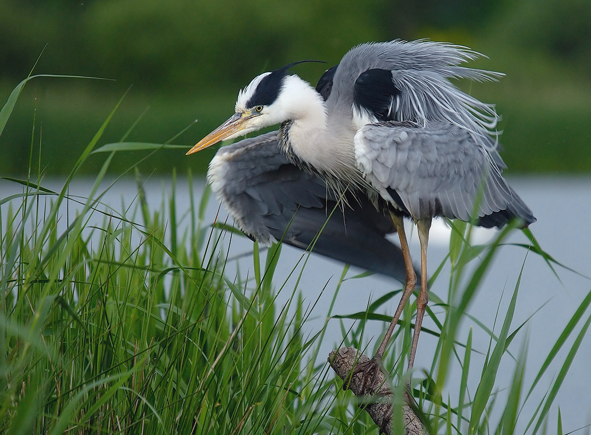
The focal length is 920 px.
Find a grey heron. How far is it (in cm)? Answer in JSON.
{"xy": [390, 142], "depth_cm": 148.9}
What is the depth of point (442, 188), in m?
1.559
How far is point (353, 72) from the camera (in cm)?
161.2
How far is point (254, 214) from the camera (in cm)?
166.8
